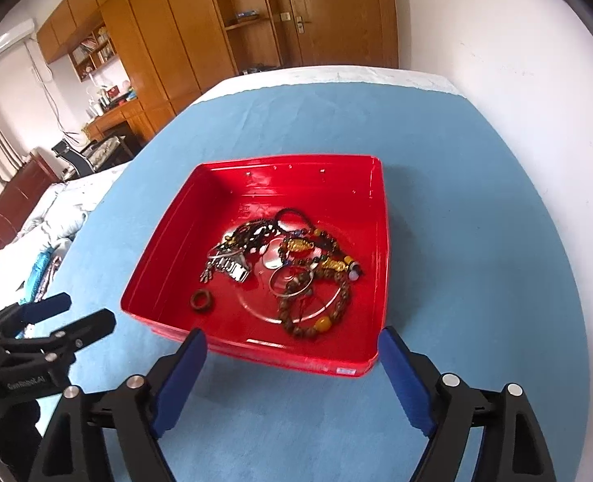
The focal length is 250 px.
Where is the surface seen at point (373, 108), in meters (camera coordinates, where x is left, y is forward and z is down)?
(-0.181, 0.516, -0.317)

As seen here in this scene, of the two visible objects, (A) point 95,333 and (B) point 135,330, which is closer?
(A) point 95,333

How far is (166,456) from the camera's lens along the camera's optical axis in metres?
0.156

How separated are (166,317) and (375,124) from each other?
50.2 centimetres

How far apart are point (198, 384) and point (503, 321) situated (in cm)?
33.4

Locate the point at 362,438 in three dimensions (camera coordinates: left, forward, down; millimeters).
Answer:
(-58, 159, 167)

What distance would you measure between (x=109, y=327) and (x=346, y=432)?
0.672ft

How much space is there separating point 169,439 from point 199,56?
7.424ft

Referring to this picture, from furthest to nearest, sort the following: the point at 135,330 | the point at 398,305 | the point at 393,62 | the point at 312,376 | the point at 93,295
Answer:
the point at 393,62 → the point at 93,295 → the point at 135,330 → the point at 398,305 → the point at 312,376

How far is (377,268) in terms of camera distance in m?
0.253

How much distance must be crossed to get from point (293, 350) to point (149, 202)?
38.4 centimetres

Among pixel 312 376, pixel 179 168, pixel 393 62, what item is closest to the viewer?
pixel 312 376

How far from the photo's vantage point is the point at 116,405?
48 mm

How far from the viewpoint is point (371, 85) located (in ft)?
2.090

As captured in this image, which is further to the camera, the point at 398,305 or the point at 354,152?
the point at 354,152

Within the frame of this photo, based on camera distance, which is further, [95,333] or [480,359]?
[480,359]

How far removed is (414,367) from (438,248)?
0.232 meters

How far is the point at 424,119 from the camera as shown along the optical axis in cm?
47.0

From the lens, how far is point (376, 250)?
0.890 ft

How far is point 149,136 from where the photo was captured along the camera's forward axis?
2.147 m

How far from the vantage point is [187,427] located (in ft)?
0.588

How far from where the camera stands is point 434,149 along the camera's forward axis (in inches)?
15.44

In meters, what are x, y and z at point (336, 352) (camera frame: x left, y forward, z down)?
(-0.038, 0.212, 0.101)
